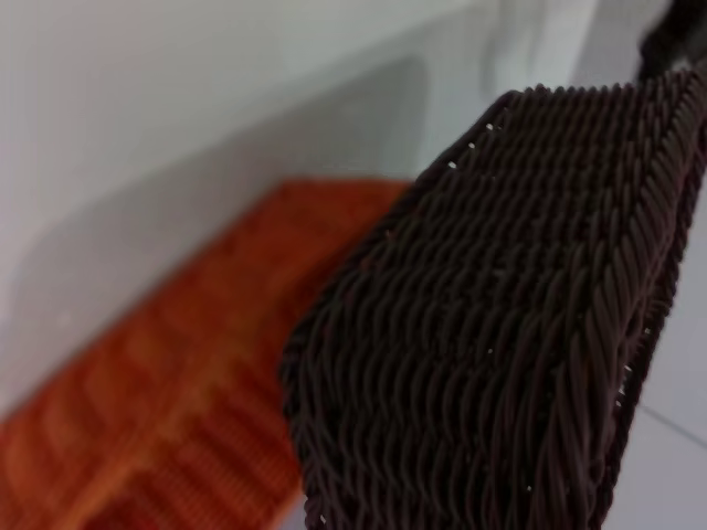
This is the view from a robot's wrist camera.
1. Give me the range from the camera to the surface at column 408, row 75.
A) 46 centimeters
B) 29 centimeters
A) 46 centimeters
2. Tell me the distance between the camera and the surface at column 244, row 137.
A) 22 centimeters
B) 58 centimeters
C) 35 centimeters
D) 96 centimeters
C) 35 centimeters
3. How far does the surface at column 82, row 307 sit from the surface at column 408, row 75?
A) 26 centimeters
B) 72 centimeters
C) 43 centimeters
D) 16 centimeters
A) 26 centimeters
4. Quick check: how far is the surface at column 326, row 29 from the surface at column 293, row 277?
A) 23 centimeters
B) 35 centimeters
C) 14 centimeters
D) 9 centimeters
C) 14 centimeters
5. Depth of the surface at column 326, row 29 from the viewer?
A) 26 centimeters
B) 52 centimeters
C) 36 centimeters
C) 36 centimeters
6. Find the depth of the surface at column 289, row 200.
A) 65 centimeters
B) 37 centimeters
B) 37 centimeters
